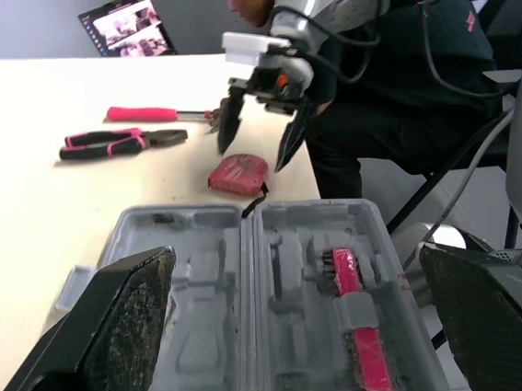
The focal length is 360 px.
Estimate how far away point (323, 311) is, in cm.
27.1
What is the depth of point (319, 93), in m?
0.366
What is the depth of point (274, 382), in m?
0.229
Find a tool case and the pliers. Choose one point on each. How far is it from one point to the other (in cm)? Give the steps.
Tool case: pixel (256, 321), depth ≈ 25.6 cm
Pliers: pixel (94, 144), depth ≈ 45.0 cm
Difference in the image plane ≈ 26.6 cm
Depth difference = 45.0 − 25.6 = 19.4 cm
Straight-line distance = √(difference in the image plane² + depth difference²) = √(26.6² + 19.4²) = 32.9 cm
